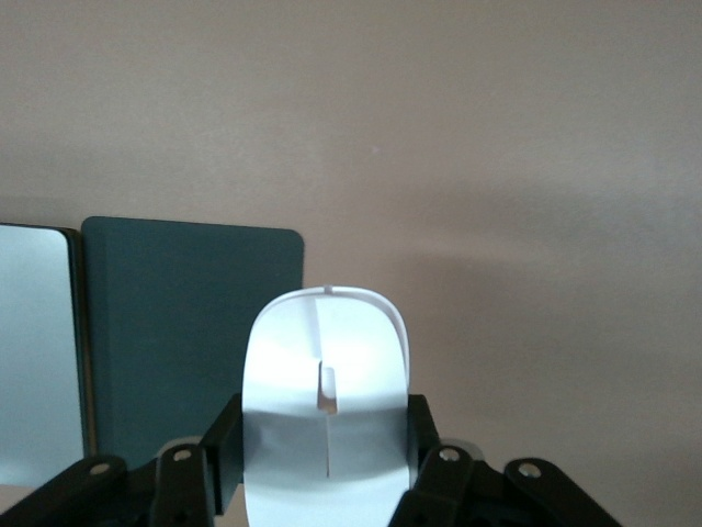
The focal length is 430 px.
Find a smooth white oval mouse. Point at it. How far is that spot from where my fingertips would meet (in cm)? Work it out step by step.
Where the fingertips would meet: at (327, 429), depth ≈ 16.4 cm
Smooth white oval mouse: at (327, 354), depth ≈ 14.3 cm
Forward = object depth − fingertip depth = 14.3 − 16.4 = -2.1 cm
Right of the fingertips ≈ 0.1 cm
Down from the fingertips ≈ -3.3 cm
Straight-line distance = √(forward² + right² + down²) = √((-2.1)² + 0.1² + (-3.3)²) = 3.9 cm
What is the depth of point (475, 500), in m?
0.104
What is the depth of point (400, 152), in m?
0.285
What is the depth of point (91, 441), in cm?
33.6
